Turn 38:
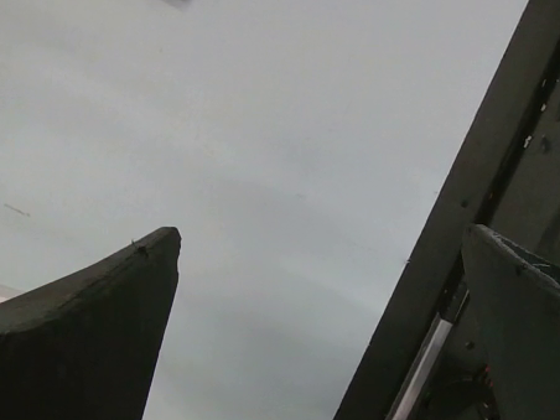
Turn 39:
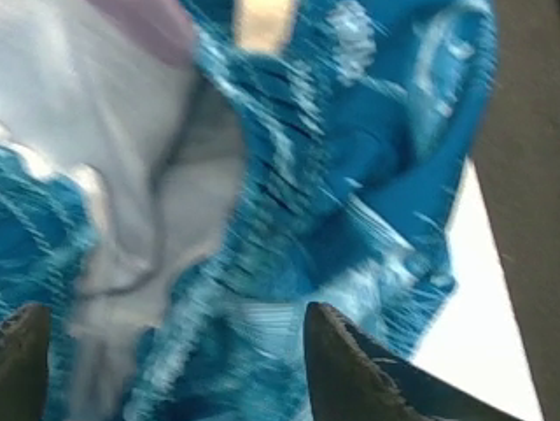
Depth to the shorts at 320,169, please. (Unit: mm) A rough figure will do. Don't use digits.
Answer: one hundred fifty-nine millimetres
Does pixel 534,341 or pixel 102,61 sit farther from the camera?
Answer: pixel 534,341
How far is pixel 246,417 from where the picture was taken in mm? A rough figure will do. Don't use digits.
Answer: one hundred ninety-three millimetres
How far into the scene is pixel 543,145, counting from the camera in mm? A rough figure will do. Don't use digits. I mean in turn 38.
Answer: three hundred thirty-six millimetres
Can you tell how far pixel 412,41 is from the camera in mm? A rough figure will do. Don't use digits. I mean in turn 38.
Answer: three hundred forty-nine millimetres
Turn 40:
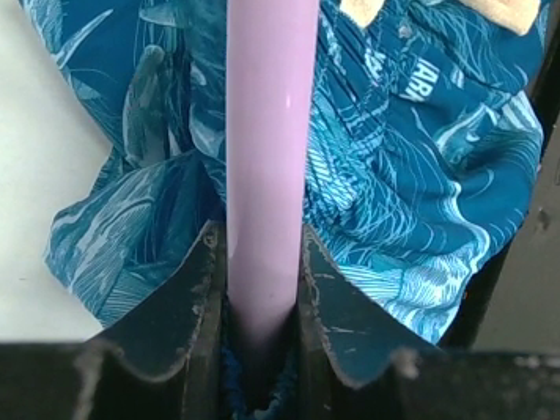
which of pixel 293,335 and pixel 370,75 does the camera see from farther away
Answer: pixel 370,75
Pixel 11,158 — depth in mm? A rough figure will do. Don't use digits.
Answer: two hundred seventy-nine millimetres
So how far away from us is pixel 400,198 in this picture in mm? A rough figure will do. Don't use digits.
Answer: one hundred ninety-two millimetres
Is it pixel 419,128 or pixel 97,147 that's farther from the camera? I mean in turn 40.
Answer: pixel 97,147
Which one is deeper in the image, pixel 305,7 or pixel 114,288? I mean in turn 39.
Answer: pixel 114,288
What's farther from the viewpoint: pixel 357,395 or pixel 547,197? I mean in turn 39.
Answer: pixel 547,197
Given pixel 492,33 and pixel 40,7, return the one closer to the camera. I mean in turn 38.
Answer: pixel 492,33
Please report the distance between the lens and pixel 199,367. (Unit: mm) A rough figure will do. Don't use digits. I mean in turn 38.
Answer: four hundred nine millimetres
